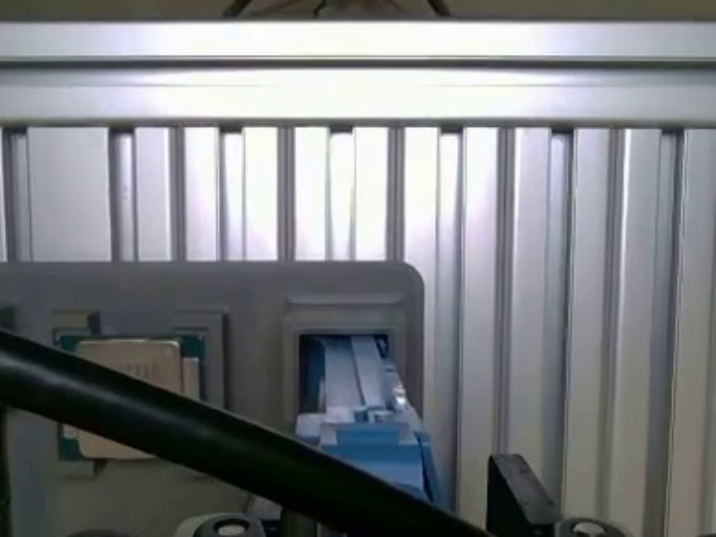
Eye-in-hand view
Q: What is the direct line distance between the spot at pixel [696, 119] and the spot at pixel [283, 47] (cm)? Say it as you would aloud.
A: fifteen centimetres
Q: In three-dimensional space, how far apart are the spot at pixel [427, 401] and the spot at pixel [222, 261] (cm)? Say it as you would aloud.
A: nine centimetres
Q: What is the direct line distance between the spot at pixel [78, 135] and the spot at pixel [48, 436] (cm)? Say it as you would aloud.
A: eleven centimetres
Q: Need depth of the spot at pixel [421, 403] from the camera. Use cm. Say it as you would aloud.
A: twenty-seven centimetres
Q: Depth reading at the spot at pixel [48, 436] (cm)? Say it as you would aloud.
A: twenty-six centimetres
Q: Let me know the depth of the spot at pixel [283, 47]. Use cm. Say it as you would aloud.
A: twenty-six centimetres
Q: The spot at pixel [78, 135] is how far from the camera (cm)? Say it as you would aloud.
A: twenty-six centimetres
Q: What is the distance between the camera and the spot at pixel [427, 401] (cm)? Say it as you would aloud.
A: twenty-seven centimetres
